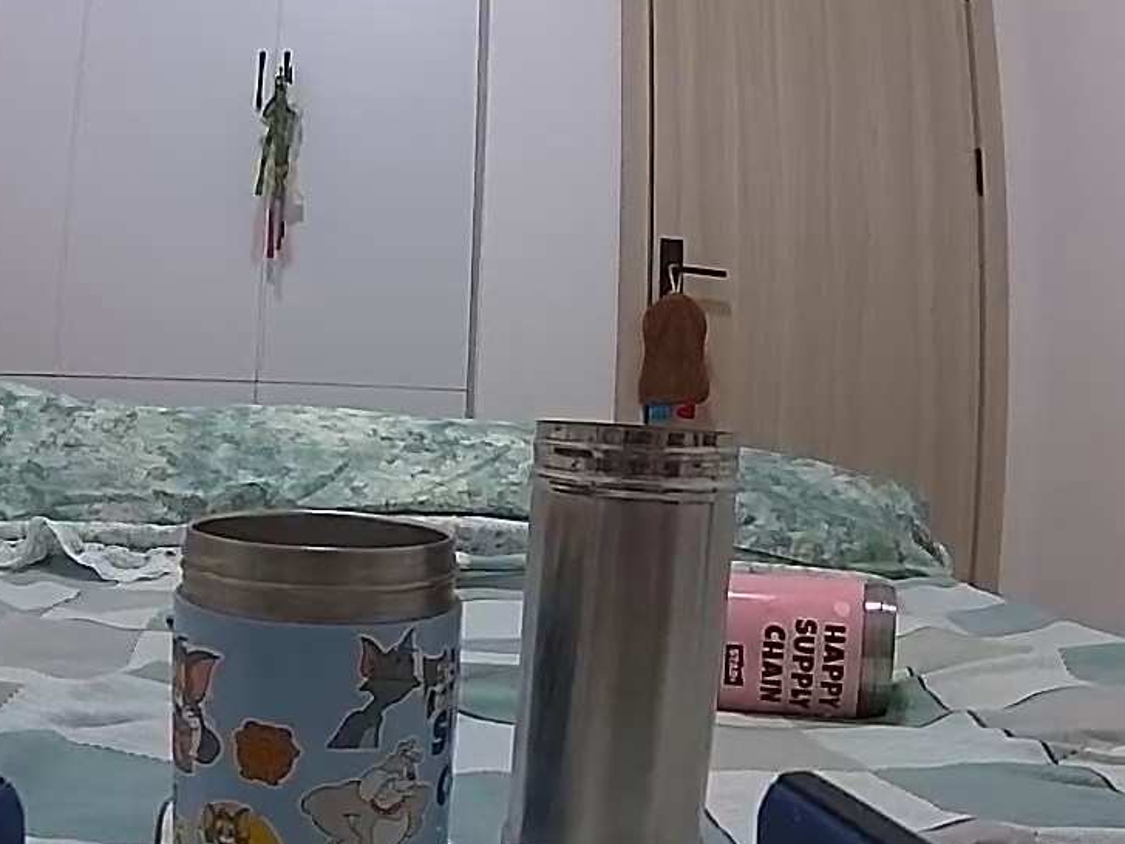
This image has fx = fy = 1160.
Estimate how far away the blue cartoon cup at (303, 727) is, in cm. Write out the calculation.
Actual size ≈ 7.9 cm
Opposite edges: (170, 722), (454, 734)
Apparent size = √((454 - 170)² + (734 - 722)²) = 284 px
Depth = focal length × actual size / apparent size = 1160 × 7.9 / 284 = 32.3 cm
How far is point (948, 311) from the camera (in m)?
2.412
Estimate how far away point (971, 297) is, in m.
2.411
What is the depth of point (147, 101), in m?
2.362
